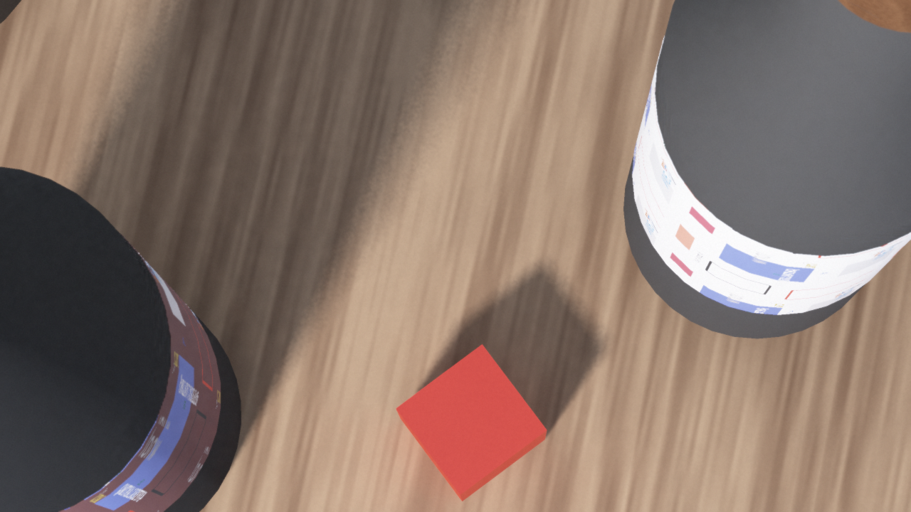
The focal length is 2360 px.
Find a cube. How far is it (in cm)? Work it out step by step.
Location: (472, 422)
Edge pixels: (437, 377), (506, 468)
Apparent size = √((506 - 437)² + (468 - 377)²) = 114 px
Actual size ≈ 2.5 cm
Depth = focal length × actual size / apparent size = 2360 × 2.5 / 114 = 51.8 cm
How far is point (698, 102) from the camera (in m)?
0.40
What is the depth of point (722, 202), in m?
0.41
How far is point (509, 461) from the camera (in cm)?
51.7
